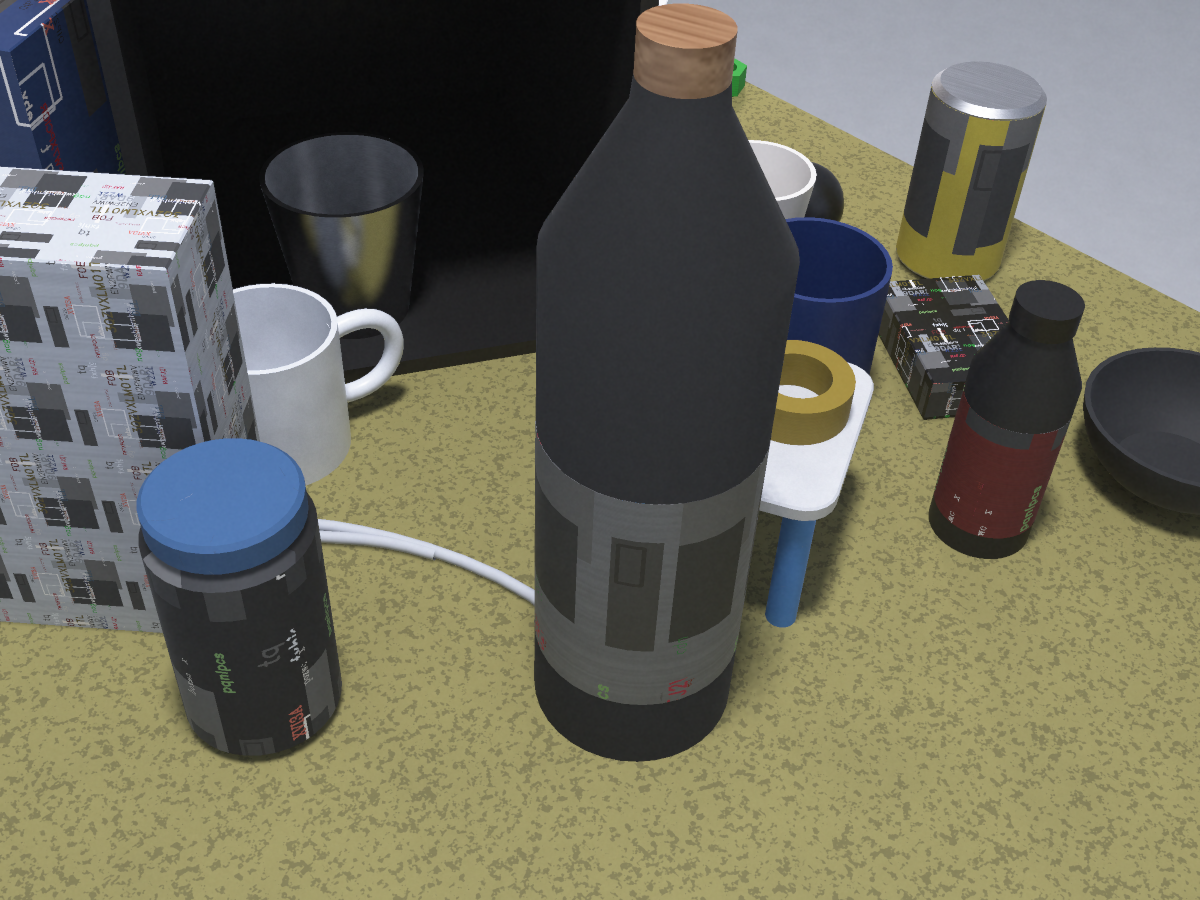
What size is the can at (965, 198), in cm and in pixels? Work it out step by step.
Physical size ≈ 12.8 cm
Edges: (948, 276), (995, 63)
Size in the image = √((995 − 948)² + (276 − 63)²) = 218 px
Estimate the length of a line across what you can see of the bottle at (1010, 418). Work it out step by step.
Physical size ≈ 5.0 cm
Edges: (959, 401), (1064, 436)
Size in the image = √((1064 − 959)² + (436 − 401)²) = 111 px
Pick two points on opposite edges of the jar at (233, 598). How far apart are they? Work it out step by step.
Physical size ≈ 6.4 cm
Edges: (159, 617), (325, 575)
Size in the image = √((325 − 159)² + (617 − 575)²) = 171 px
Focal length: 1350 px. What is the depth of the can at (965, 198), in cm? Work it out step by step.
Depth = focal length × physical size ÷ size in the image = 1350 × 12.8 ÷ 218 = 79.3 cm
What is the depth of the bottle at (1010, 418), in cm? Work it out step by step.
Depth = focal length × physical size ÷ size in the image = 1350 × 5.0 ÷ 111 = 60.8 cm
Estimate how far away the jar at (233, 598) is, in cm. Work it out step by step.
Depth = focal length × physical size ÷ size in the image = 1350 × 6.4 ÷ 171 = 50.5 cm
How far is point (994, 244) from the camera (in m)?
0.825
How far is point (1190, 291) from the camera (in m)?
2.086
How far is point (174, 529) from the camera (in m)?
0.491
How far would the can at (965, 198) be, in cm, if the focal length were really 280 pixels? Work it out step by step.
Depth = focal length × physical size ÷ size in the image = 280 × 12.8 ÷ 218 = 16.4 cm
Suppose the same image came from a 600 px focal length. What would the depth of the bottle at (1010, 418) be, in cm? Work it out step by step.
Depth = focal length × physical size ÷ size in the image = 600 × 5.0 ÷ 111 = 27.0 cm
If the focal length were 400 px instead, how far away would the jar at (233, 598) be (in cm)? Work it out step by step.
Depth = focal length × physical size ÷ size in the image = 400 × 6.4 ÷ 171 = 15.0 cm
